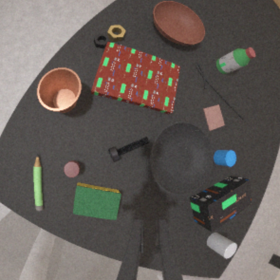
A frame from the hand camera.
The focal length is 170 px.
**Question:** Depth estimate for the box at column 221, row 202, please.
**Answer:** About 35.3 centimeters.

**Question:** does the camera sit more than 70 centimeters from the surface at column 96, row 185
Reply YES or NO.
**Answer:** NO

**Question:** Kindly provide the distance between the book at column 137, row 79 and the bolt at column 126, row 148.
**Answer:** My estimate is 15.4 centimeters.

